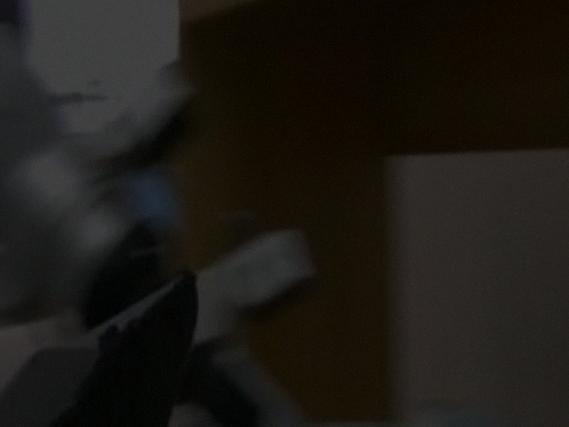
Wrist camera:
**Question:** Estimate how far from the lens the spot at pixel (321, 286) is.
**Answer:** Looks like 39.1 inches.

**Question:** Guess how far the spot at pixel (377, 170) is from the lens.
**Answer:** That's 41.0 inches.

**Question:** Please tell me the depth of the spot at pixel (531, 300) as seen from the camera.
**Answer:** About 46.2 inches.

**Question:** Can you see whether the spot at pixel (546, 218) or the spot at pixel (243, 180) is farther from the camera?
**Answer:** the spot at pixel (546, 218)

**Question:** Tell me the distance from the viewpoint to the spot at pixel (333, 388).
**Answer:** It's roughly 40.6 inches from the lens.

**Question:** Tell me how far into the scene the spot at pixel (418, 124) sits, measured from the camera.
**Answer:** 36.5 inches or so.

